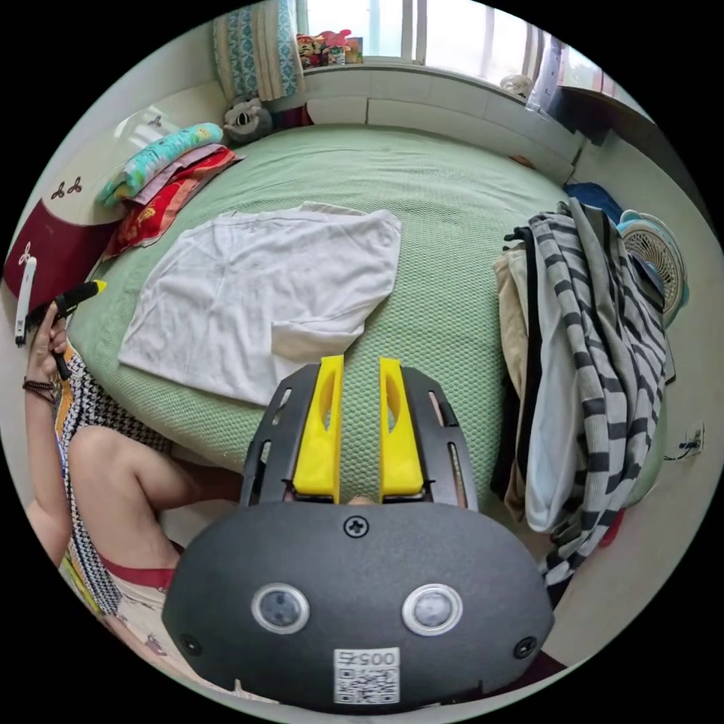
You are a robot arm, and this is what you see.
The 3D distance between point (357,380) and point (325,253) comes to 0.21 m.
Out of point (357,380) and point (372,277), the one further from the camera is point (372,277).
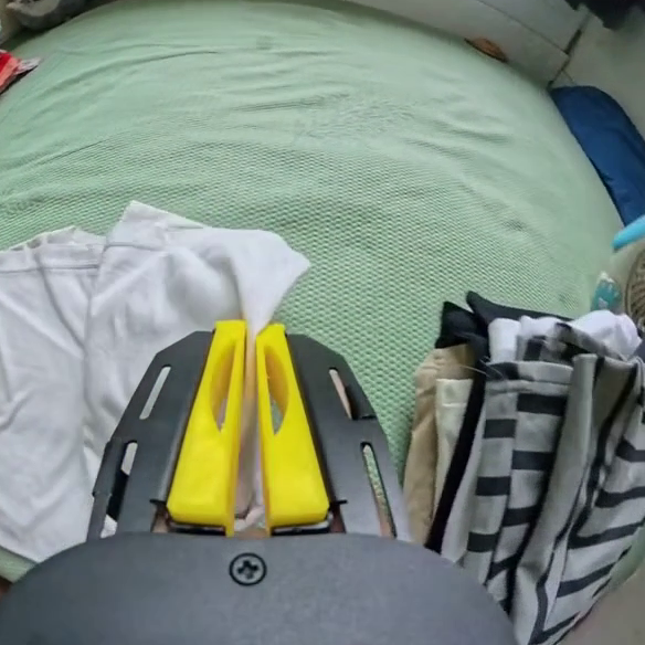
The 3D distance between point (51,394) and point (165,74) comes to 0.60 m.
Out of point (515,202) and point (51,394), the one further from the camera is point (515,202).
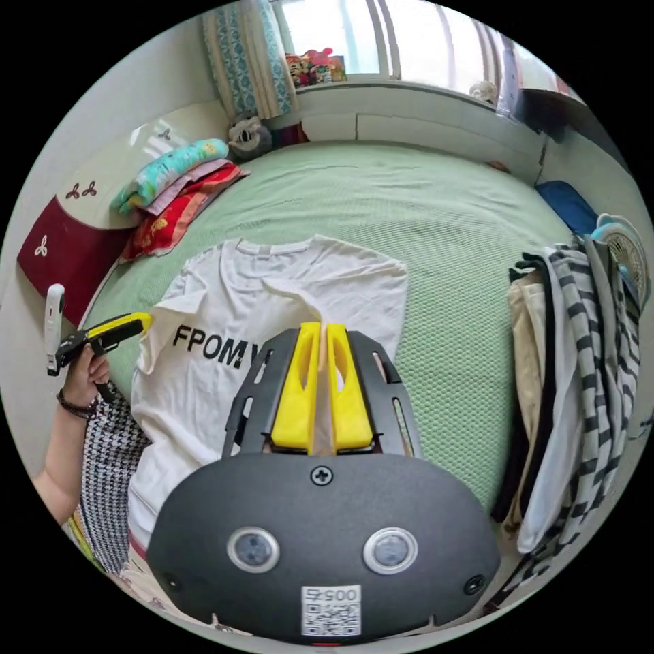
The 3D distance between point (421,302) and point (178,376) comes to 0.42 m.
Out of point (421,302) and point (385,167), the one further from the camera is point (385,167).
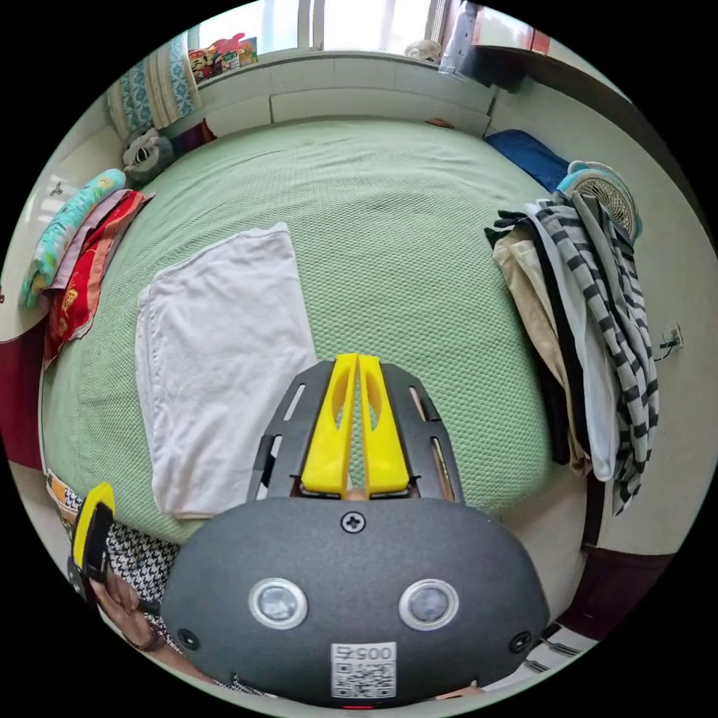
The 3D distance between point (260,339) and point (242,396) comes to 0.07 m.
Out of point (307,264) and point (511,398), the one further from the camera is point (307,264).
